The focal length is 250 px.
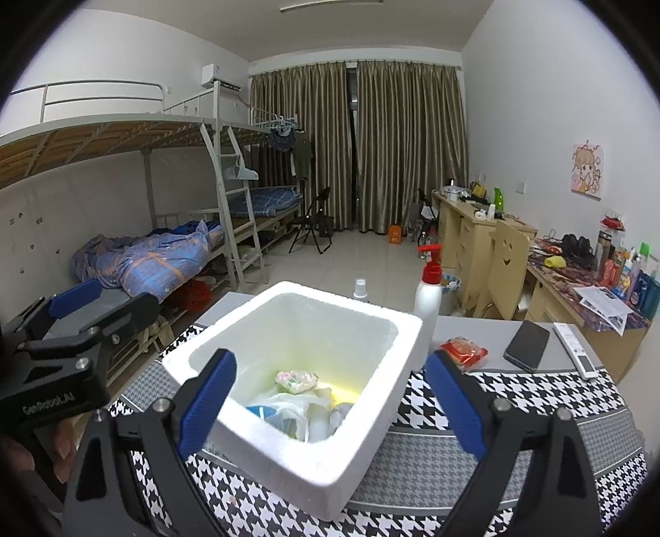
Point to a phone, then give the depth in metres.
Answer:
(528, 345), 0.359 metres

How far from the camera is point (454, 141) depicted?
2790mm

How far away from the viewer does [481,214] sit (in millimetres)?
1461

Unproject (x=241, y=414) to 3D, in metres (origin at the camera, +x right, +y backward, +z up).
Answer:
(-0.054, -0.132, -0.081)

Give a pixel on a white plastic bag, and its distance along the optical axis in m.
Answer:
[289,407], 0.200 m

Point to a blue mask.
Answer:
(260,411)

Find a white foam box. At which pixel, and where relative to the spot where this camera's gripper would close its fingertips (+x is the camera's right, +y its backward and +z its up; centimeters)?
[289,467], offset (-2.2, 2.6, -5.8)

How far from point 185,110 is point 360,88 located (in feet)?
7.59

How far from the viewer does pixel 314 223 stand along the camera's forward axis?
3155mm

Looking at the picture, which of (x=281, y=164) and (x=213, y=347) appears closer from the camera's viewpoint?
(x=213, y=347)

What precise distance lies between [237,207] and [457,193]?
8.251 ft

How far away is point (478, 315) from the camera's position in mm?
1335

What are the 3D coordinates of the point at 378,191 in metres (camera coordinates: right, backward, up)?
(0.661, -3.337, 1.268)

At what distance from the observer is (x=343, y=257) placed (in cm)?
276.3

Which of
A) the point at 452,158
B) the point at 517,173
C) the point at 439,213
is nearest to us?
the point at 517,173

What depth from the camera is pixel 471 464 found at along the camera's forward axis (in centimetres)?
20.5

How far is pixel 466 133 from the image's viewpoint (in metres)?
2.71

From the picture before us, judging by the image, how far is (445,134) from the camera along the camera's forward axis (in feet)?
9.21

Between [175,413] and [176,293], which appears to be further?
[176,293]

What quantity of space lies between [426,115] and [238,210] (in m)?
2.81

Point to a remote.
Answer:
(578,351)

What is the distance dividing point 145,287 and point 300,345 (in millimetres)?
1173

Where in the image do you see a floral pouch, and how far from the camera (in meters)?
[297,380], 0.241 meters
